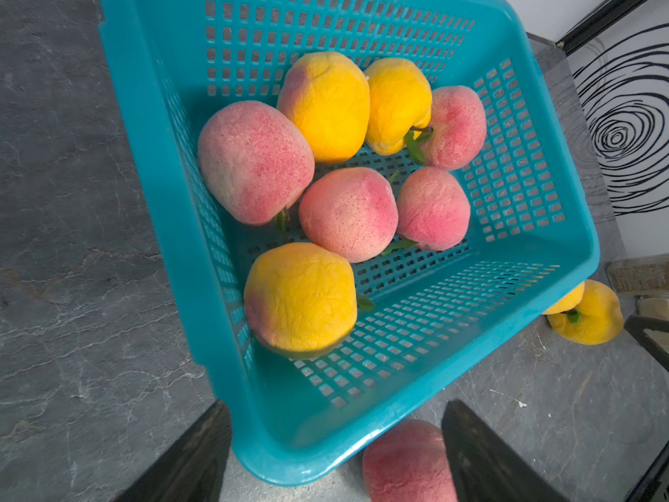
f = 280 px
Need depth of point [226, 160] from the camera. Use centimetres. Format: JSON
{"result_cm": 16.3}
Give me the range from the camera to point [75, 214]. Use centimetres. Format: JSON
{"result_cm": 18.7}
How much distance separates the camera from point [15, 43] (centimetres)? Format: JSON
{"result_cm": 19.0}
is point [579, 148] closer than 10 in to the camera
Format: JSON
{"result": false}
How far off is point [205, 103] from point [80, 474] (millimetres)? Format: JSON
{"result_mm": 241}
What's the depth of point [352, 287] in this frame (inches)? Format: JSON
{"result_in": 7.3}
